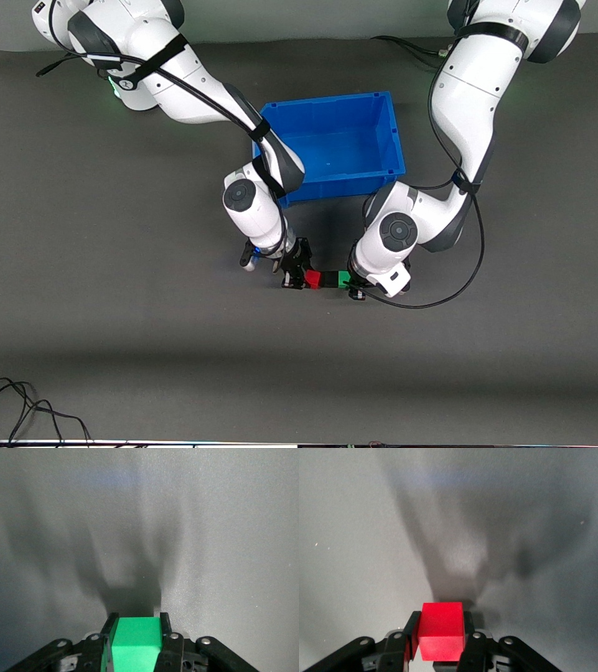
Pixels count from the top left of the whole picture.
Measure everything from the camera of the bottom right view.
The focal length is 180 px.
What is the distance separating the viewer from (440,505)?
132 mm

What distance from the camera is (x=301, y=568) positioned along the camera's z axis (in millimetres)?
195

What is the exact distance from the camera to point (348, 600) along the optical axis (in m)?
0.207

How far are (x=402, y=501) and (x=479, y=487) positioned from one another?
2.28 inches

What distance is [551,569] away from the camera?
0.140 m

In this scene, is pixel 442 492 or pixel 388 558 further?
pixel 388 558

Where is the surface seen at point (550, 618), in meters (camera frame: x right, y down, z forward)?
(0.092, 0.052, 0.163)

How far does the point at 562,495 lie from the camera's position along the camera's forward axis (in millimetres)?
113

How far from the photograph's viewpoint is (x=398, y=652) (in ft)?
0.310

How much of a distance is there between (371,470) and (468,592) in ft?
0.413

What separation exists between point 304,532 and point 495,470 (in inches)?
7.01

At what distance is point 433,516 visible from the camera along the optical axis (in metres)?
0.137

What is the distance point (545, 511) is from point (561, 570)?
0.165 feet

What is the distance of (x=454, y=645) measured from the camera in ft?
0.434

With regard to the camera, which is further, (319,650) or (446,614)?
(319,650)

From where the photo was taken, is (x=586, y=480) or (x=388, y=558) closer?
(x=586, y=480)

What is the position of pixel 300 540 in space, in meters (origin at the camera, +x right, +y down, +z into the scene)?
(-0.146, -0.020, 0.175)

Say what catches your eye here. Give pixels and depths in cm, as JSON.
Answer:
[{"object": "red cube", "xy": [441, 630], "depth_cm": 13.2}]
